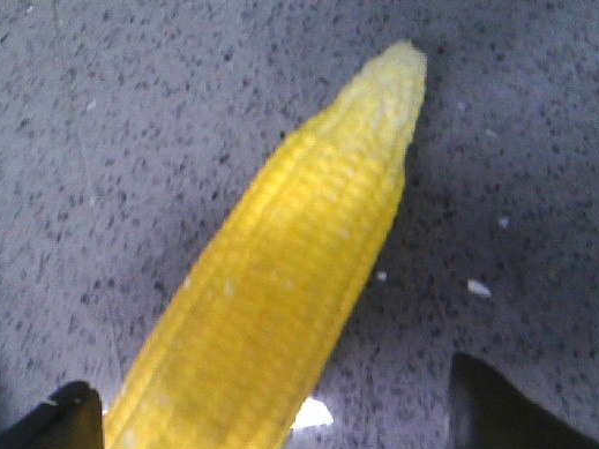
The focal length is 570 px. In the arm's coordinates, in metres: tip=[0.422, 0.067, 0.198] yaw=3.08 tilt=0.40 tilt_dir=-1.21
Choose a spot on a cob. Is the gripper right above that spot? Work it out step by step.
Cob: at (266, 311)
Where the gripper would land: (305, 381)
Gap right in the picture ≈ -0.010 m
Gap up in the picture ≈ 0.019 m
Picture right, in the arm's axes = (cos(yaw), sin(yaw)) = (cos(3.08), sin(3.08)) = (-0.998, 0.062)
Picture up, in the arm's axes = (-sin(yaw), cos(yaw)) = (-0.062, -0.998)
Move = gap right × picture right + gap up × picture up = -0.010 × (-0.998, 0.062) + 0.019 × (-0.062, -0.998) = (0.009, -0.020) m
Goal = tip + move = (0.422, 0.067) + (0.009, -0.020) = (0.431, 0.047) m
Length of the move = √(0.009² + (-0.020)²) = 0.022 m
Lined up (within 0.02 m)? 0.022 ≥ 0.02, so no
